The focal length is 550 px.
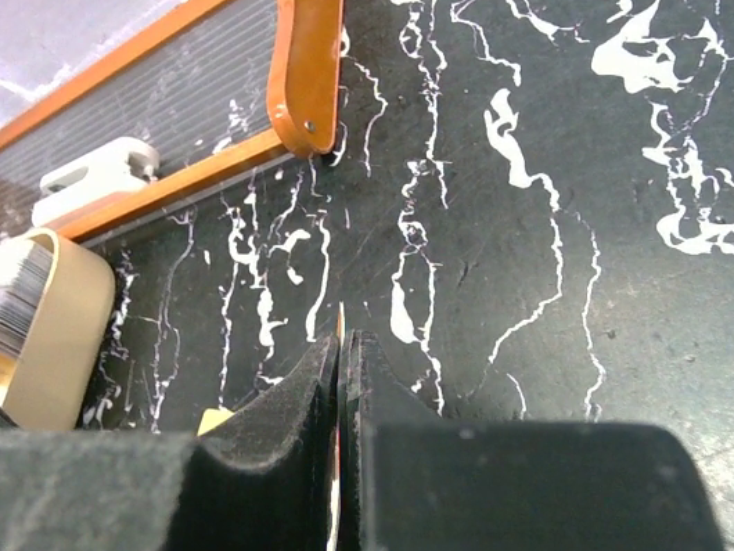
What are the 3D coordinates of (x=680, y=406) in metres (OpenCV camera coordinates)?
(0.087, 0.036, 0.148)

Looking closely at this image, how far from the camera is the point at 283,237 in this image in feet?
0.88

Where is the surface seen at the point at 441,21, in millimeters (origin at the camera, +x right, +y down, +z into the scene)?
(37, -126, 270)

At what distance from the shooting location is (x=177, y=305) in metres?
0.29

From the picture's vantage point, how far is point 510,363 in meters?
0.18

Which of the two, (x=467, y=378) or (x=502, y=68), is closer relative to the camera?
(x=467, y=378)

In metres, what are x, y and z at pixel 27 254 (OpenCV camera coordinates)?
(-0.181, -0.011, 0.289)

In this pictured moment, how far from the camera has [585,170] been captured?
0.19m

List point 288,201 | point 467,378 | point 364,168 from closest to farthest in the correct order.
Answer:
point 467,378
point 364,168
point 288,201

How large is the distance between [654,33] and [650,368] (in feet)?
0.42

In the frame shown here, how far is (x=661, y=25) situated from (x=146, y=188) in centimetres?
25.7

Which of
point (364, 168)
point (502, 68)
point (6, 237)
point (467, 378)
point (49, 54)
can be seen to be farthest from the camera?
point (49, 54)

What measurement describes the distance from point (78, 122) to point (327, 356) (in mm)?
444

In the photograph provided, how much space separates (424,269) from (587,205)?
6.4cm

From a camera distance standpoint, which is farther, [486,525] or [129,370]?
[129,370]

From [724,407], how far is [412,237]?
123 mm

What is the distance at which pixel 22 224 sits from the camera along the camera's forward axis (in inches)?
17.87

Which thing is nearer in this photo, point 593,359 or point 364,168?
point 593,359

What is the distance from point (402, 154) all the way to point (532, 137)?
6.0cm

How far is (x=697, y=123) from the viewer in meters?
0.18

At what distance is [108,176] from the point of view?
0.34 m

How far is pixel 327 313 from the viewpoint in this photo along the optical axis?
232 millimetres

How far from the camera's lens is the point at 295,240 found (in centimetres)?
26.2
